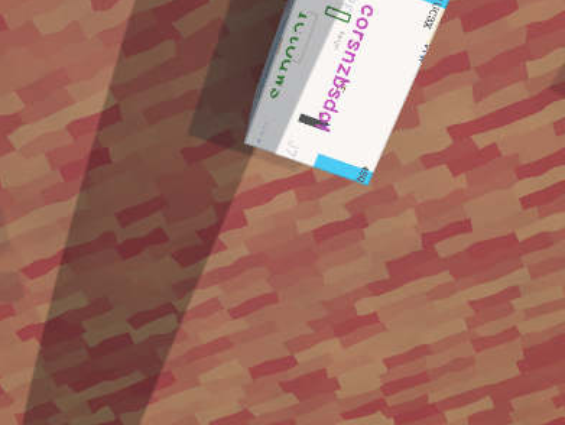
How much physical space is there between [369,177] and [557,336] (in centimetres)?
20.2

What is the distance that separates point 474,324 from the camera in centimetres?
43.0

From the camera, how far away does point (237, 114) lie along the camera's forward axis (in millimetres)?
377

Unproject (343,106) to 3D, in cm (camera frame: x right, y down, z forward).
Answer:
(2.5, -4.4, 29.4)

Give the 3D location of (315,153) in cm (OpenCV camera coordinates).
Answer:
(1.4, -2.5, 30.4)

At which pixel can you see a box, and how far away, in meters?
(351, 36), 0.282 meters

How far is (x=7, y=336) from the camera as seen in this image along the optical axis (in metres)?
0.441

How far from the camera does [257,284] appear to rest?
421 millimetres

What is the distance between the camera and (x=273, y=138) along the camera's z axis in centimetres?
30.1

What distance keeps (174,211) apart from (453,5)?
0.185 metres

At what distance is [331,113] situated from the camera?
0.970ft

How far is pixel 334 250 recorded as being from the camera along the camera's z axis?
410 millimetres

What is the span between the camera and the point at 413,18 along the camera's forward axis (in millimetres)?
278
